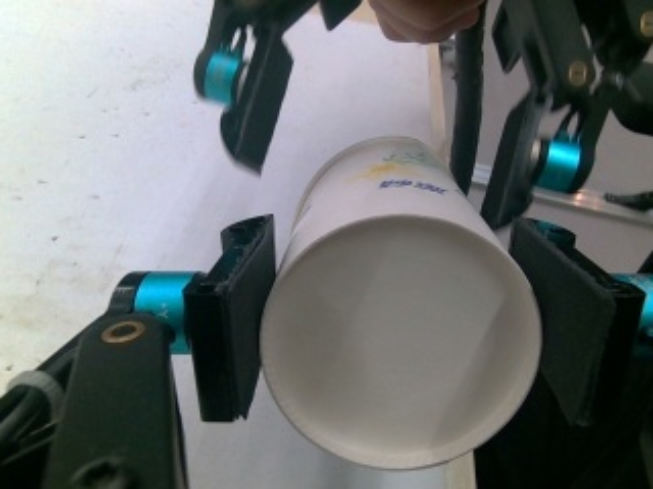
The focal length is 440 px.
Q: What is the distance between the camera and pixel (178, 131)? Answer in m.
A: 0.295 m
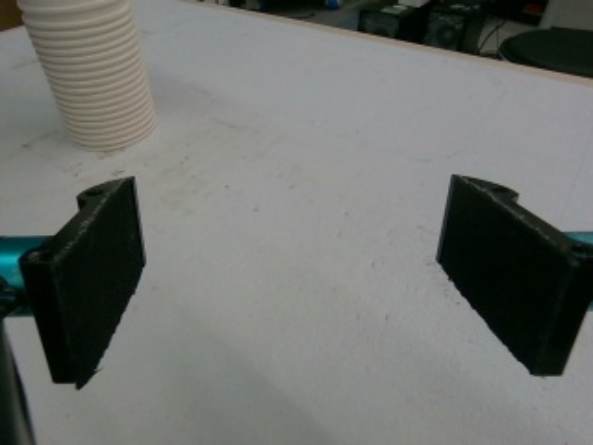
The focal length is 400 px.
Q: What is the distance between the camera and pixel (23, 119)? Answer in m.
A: 0.338 m
